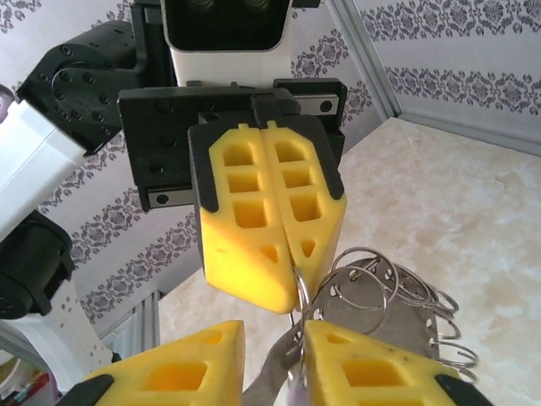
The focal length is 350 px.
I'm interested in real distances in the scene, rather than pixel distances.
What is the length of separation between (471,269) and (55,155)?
1.547ft

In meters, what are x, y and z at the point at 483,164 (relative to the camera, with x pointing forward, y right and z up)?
(0.562, 0.344, 0.061)

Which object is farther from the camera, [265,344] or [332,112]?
[265,344]

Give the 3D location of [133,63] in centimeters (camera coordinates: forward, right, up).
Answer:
(22.6, -8.8, 9.0)

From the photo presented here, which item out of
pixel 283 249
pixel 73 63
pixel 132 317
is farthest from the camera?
pixel 132 317

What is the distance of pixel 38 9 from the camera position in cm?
59.8

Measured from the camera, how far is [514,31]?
0.466 meters

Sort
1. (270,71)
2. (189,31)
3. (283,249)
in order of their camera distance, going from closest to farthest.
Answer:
(283,249) < (189,31) < (270,71)

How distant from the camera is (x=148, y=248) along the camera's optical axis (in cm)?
82.0

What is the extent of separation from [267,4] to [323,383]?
0.400 ft

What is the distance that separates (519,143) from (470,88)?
0.404ft

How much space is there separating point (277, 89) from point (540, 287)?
40.4cm

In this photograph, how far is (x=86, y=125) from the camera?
22.9cm

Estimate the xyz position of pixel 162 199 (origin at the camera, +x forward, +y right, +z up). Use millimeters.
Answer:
(174, -53, 2)

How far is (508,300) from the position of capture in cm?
39.5

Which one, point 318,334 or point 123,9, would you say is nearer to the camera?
point 318,334

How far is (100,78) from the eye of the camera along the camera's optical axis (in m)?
0.205

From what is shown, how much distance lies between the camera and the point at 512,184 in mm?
502

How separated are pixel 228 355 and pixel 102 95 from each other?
0.194 meters

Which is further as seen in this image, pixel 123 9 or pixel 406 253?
pixel 123 9

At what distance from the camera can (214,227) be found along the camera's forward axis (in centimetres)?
10.8

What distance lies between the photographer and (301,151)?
0.133 metres

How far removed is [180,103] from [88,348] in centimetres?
45.3
